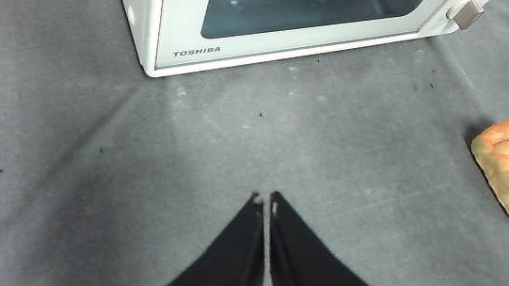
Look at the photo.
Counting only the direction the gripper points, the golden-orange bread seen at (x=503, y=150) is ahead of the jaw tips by 26.9 centimetres.
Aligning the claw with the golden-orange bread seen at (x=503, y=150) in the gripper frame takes 23.4 centimetres to the right and 12.2 centimetres down.
